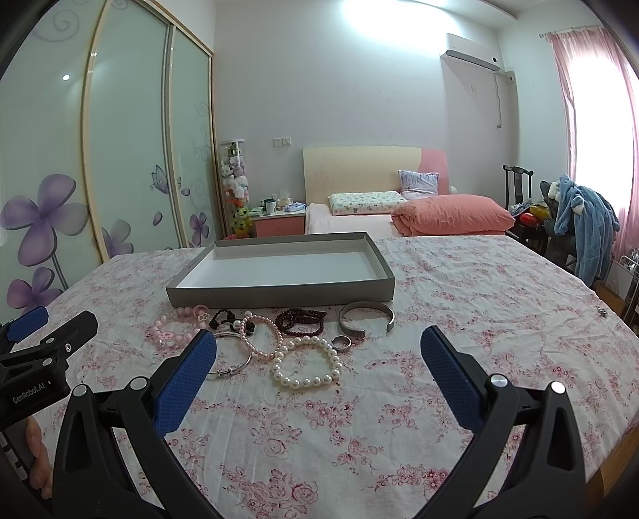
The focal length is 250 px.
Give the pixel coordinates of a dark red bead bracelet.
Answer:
(300, 321)

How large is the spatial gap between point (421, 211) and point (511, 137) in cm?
239.3

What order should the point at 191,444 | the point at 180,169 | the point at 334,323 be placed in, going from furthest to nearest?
1. the point at 180,169
2. the point at 334,323
3. the point at 191,444

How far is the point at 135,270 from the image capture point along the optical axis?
46.0 centimetres

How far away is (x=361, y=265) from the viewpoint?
0.42 meters

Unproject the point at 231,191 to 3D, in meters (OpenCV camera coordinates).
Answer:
(-0.810, -0.631, 2.124)

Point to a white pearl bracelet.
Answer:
[306, 377]

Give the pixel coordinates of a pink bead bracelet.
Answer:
(170, 334)

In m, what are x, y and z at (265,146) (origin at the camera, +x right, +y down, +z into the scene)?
(-0.515, -1.087, 2.162)

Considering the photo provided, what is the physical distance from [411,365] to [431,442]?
0.09 metres

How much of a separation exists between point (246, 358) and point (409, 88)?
2.71 metres

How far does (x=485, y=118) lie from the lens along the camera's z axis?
79.83 inches

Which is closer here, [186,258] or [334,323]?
[334,323]

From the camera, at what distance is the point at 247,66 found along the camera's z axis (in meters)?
1.82

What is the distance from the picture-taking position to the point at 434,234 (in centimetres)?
120.7

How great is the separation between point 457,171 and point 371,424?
2794 mm

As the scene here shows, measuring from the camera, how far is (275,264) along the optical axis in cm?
44.5

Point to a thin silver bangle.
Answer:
(237, 368)

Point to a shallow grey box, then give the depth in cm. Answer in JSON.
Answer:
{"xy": [280, 294], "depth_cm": 30.7}

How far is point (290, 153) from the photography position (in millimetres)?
2203

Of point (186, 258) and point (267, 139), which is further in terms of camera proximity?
point (267, 139)

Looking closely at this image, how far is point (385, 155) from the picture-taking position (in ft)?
7.10

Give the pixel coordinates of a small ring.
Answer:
[342,342]
